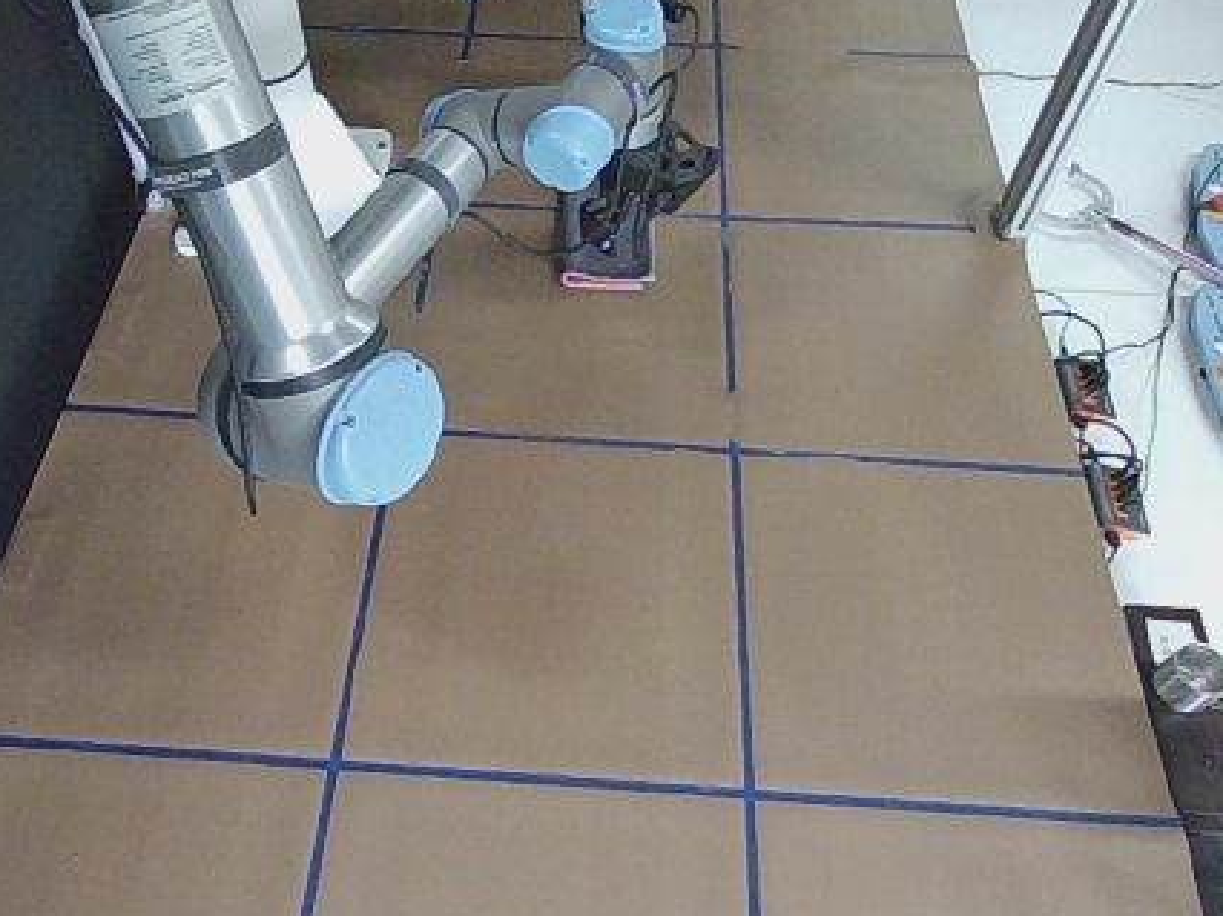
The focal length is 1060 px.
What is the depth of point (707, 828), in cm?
98.5
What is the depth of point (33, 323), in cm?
137.4
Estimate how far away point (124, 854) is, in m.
0.974
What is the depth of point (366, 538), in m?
1.164
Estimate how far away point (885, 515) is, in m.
1.183
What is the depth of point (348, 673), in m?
1.077
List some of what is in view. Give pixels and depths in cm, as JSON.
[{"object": "pink towel", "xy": [575, 279], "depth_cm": 139.0}, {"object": "reacher grabber stick", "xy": [1100, 213], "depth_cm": 159.4}, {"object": "small metal cup", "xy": [1189, 679], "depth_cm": 108.1}, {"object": "orange black connector box", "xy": [1083, 380], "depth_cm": 137.8}]
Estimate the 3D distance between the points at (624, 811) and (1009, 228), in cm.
94.3
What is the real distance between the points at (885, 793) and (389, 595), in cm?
53.1
